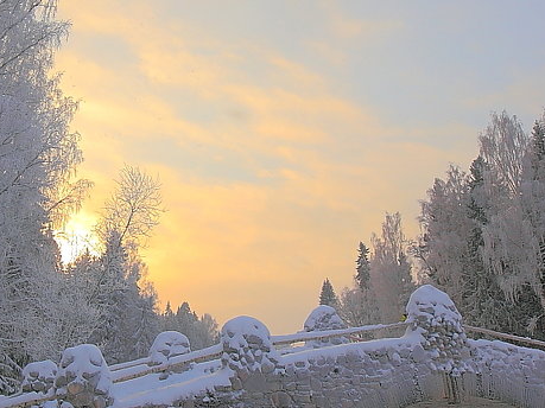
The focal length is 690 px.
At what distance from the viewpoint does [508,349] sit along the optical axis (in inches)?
576

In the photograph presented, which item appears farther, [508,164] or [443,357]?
[508,164]

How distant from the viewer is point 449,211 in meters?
39.9

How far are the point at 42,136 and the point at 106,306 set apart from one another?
1473cm

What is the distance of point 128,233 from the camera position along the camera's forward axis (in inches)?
965

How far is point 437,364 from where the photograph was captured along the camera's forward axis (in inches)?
528

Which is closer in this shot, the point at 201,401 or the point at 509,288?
the point at 201,401

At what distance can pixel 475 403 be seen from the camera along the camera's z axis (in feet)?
48.0

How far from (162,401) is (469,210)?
3094 centimetres

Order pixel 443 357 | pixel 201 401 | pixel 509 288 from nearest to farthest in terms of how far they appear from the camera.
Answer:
pixel 201 401 < pixel 443 357 < pixel 509 288

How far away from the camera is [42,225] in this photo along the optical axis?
50.8ft

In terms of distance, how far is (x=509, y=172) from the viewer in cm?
3523

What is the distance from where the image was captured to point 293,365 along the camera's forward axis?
38.0 ft

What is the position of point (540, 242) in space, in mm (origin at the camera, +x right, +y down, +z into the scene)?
(10966, 1447, 32214)

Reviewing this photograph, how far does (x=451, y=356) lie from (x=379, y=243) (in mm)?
36946

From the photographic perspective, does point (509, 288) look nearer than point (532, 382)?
No

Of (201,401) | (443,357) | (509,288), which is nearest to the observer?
(201,401)

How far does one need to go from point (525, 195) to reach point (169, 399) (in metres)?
25.3

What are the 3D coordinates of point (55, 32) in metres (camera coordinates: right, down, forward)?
(-4.82, -3.80, 14.40)

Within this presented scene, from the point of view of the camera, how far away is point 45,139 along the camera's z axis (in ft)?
45.1

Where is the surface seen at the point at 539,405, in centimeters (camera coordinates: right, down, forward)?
(492, 377, 1492)

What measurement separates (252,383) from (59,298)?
596 cm

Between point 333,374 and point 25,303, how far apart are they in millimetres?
6793
